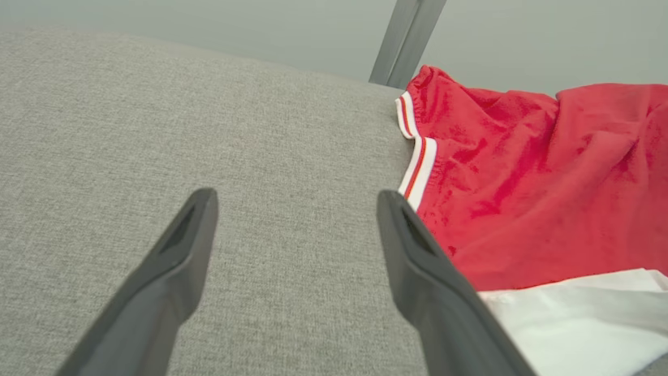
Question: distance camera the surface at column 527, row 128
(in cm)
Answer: I'd say 33.7 cm.

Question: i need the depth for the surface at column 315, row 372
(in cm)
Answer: It's 16.6 cm away.

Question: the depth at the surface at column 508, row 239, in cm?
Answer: About 22.4 cm.

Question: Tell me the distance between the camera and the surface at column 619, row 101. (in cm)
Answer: Its depth is about 39.1 cm.

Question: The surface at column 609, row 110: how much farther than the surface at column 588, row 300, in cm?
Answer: It's 16.3 cm farther away.

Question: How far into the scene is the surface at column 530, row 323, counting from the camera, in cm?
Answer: Estimated at 20.5 cm.

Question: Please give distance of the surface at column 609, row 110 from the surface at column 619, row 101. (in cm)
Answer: Estimated: 2.0 cm.

